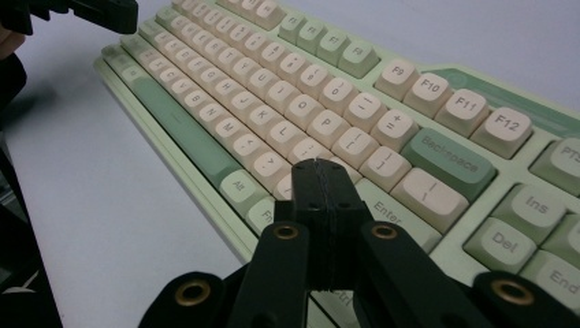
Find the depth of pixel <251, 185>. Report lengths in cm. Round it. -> 15 centimetres
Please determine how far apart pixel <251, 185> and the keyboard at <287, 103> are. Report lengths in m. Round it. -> 0.05 metres
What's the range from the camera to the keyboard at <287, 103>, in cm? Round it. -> 17 centimetres
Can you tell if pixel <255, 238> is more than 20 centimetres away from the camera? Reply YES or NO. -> NO
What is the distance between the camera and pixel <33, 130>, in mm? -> 257 millimetres
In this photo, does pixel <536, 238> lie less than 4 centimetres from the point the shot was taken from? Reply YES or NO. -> NO
